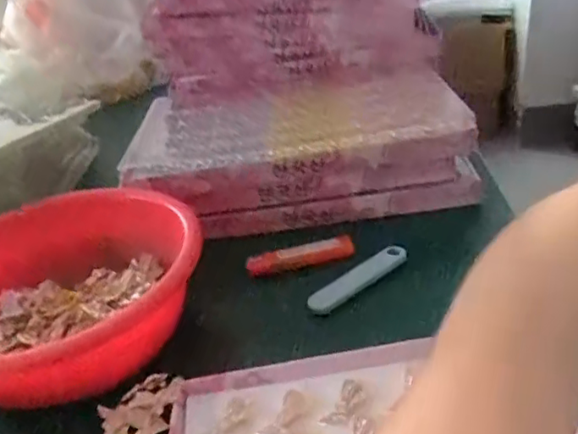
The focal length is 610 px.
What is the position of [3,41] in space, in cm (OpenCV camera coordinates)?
(-42.7, -26.3, 90.6)

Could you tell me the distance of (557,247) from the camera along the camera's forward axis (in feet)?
0.851

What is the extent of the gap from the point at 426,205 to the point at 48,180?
387mm

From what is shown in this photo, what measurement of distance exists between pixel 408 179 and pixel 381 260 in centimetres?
9.0

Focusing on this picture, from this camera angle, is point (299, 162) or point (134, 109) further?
point (134, 109)

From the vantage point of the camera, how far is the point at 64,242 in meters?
0.484

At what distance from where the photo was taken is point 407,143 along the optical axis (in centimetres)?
47.9

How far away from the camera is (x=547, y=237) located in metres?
0.261

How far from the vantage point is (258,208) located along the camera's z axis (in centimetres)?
50.7

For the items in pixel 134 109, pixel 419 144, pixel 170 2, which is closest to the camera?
pixel 419 144

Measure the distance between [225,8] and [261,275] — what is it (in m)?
0.304

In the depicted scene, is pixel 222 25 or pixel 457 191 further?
pixel 222 25

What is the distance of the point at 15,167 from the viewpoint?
57.6 centimetres

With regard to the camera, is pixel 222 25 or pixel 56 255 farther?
pixel 222 25

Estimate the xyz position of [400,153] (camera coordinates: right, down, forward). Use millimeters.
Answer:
(89, -51, 485)

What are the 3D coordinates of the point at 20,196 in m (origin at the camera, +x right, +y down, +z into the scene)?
(-0.258, -0.020, 0.581)

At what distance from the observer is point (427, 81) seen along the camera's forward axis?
2.016 ft

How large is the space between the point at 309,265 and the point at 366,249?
0.248ft

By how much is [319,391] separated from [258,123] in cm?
32.4

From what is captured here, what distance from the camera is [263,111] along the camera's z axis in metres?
0.630

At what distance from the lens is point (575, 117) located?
230.2 cm

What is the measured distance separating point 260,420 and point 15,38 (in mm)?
793

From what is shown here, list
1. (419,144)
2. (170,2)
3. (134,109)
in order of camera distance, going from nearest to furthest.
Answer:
1. (419,144)
2. (170,2)
3. (134,109)
